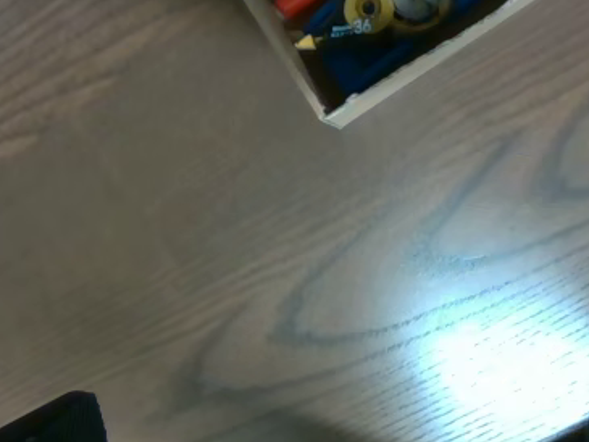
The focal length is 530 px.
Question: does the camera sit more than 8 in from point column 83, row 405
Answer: No

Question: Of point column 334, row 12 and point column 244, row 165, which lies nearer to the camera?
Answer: Point column 334, row 12

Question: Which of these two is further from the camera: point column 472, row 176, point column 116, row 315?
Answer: Point column 116, row 315

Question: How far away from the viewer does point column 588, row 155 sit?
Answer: 12.8 in

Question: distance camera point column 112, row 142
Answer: 15.3 in

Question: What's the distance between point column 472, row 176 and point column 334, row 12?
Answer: 5.4 in

